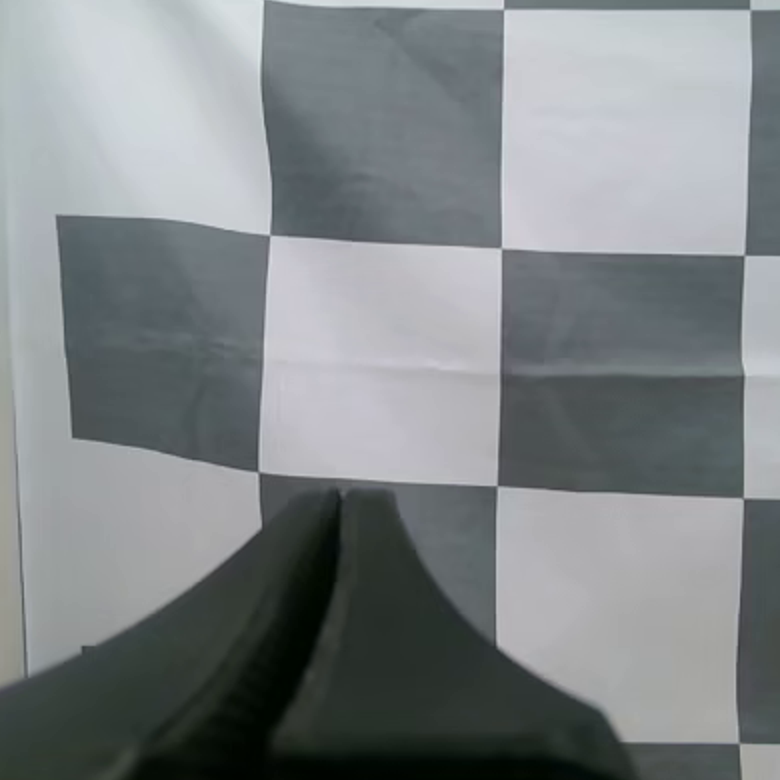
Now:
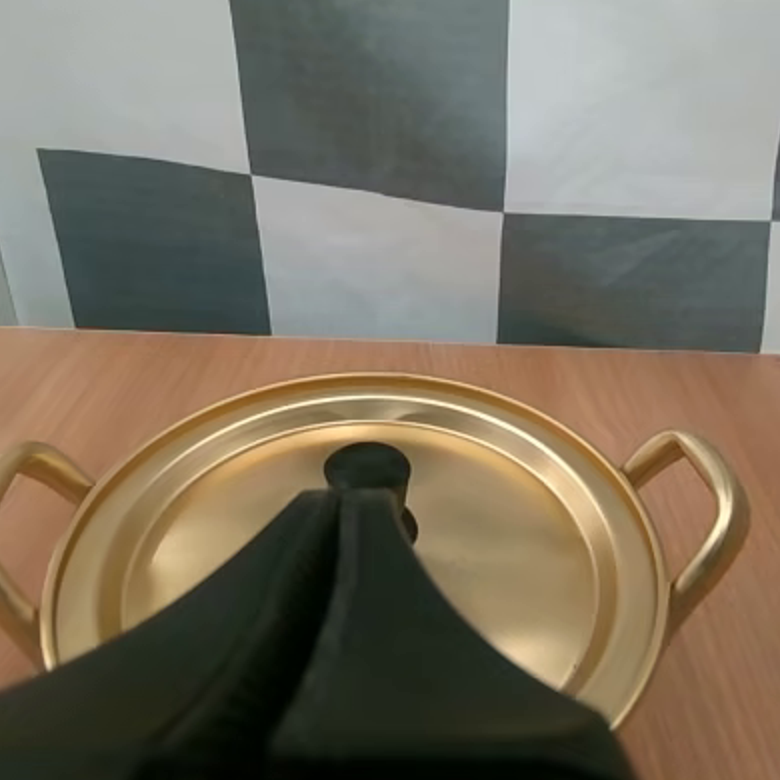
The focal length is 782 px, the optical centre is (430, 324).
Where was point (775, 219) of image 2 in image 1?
[742, 741]
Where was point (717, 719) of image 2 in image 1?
out of view
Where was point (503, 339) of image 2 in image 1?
out of view
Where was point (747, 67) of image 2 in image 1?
[699, 608]
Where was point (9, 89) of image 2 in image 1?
[65, 597]
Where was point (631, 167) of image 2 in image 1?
[607, 693]
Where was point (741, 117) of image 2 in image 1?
[699, 650]
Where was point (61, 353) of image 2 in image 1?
out of view
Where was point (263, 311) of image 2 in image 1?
out of view
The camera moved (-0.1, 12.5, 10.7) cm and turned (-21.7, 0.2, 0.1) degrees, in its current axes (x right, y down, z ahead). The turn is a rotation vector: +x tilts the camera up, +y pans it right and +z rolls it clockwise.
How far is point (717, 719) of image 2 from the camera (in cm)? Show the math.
Match in image 1: out of view, so can't triangulate
Estimated depth ≈ 25.6 cm
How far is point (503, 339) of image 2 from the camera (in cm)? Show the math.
Match in image 1: out of view, so can't triangulate
Estimated depth ≈ 47.3 cm
